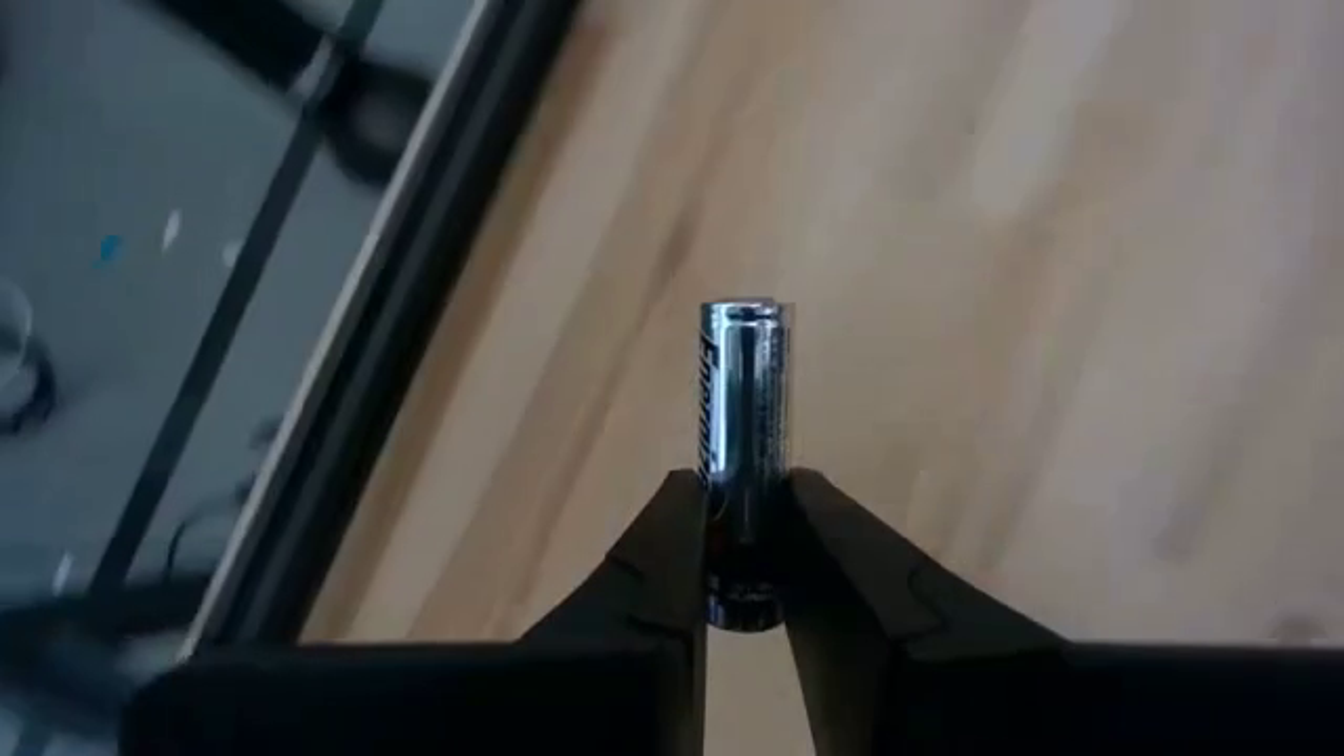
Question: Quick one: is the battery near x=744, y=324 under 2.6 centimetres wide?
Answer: yep

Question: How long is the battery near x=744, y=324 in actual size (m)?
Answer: 0.045 metres

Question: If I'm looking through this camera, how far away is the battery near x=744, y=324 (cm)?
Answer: 9.3 centimetres

